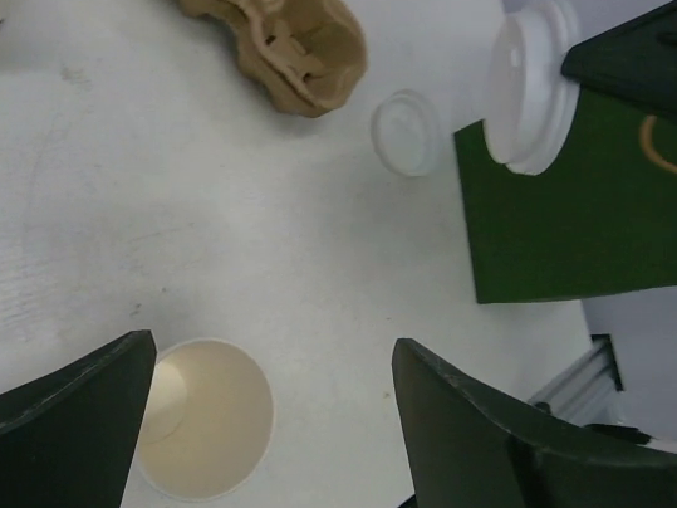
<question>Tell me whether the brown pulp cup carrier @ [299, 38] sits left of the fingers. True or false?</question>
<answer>False</answer>
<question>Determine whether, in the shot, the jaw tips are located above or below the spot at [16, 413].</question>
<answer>Above</answer>
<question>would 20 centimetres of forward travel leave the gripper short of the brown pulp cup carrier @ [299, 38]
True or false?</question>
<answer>True</answer>
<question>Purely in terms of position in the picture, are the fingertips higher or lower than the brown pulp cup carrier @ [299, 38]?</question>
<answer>Lower</answer>
